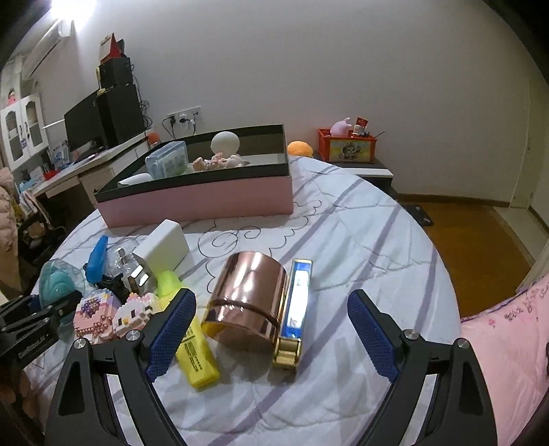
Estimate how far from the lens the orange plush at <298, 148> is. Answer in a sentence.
The z-distance from the camera to the orange plush at <298, 148> is 40.2in.

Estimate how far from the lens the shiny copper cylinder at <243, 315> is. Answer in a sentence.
The z-distance from the camera to the shiny copper cylinder at <243, 315> is 4.2in.

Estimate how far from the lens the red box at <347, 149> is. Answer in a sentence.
The z-distance from the camera to the red box at <347, 149> is 42.2in.

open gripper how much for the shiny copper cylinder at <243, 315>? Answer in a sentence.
The real-world width of the shiny copper cylinder at <243, 315> is close to 1.6in.

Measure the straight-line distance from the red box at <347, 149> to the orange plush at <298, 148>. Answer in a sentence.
The actual distance between the red box at <347, 149> and the orange plush at <298, 148> is close to 11.8in.

